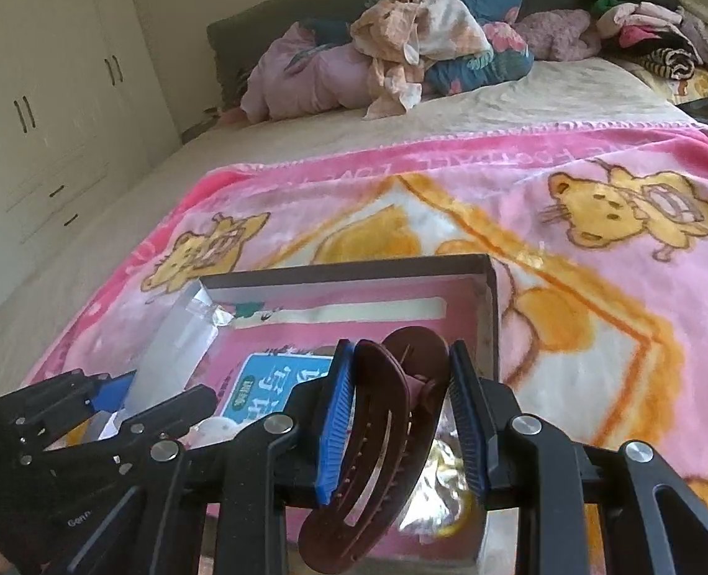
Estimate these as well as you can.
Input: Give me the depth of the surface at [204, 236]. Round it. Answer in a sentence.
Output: The surface at [204, 236] sits about 58 centimetres away.
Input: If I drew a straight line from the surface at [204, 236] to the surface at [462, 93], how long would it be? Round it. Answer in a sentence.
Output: It's about 79 centimetres.
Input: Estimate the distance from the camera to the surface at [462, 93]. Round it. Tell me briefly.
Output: Estimated at 93 centimetres.
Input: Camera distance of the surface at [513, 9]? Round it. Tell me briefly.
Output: Roughly 93 centimetres from the viewpoint.
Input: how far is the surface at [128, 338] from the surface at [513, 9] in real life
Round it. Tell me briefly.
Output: About 136 centimetres, straight-line.
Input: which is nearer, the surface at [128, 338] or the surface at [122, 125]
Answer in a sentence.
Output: Pretty sure it's the surface at [128, 338].
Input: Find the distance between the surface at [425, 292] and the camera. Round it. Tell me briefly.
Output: Roughly 31 centimetres from the viewpoint.
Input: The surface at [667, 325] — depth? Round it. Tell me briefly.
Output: Looks like 20 centimetres.
